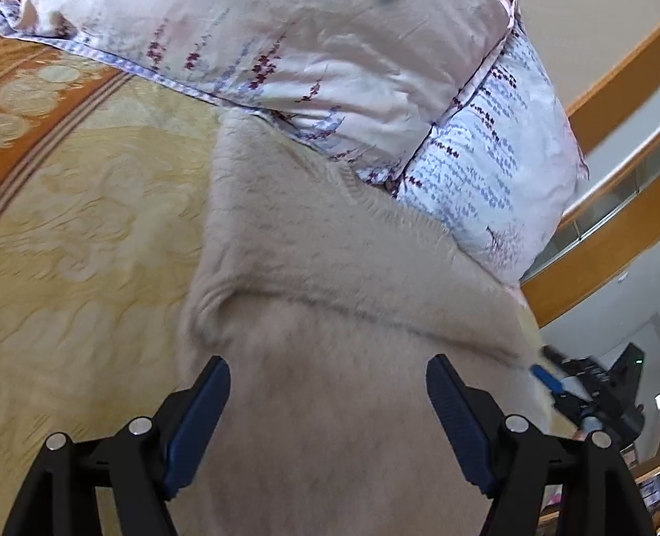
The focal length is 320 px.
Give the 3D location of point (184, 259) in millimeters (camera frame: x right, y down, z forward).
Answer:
(-77, -5, 157)

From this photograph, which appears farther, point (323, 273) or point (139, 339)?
point (323, 273)

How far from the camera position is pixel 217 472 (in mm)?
97

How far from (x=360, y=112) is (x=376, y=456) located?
312mm

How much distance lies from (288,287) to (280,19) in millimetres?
230

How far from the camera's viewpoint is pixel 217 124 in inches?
10.21

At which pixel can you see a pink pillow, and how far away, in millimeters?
(278, 27), 223 millimeters

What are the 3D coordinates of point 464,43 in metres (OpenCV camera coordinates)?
(0.165, -0.280, 0.302)

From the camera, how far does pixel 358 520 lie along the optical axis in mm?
119

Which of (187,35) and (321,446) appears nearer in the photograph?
(321,446)

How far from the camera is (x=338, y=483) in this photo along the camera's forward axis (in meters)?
0.13

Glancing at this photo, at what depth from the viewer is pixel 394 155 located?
0.36 m

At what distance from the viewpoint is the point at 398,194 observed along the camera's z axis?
42.0 cm

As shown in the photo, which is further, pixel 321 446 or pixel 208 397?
pixel 321 446

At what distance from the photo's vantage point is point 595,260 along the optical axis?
1361 mm

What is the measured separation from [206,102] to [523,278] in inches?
76.62

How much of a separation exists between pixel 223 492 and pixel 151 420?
0.05 m

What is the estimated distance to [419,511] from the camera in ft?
0.47
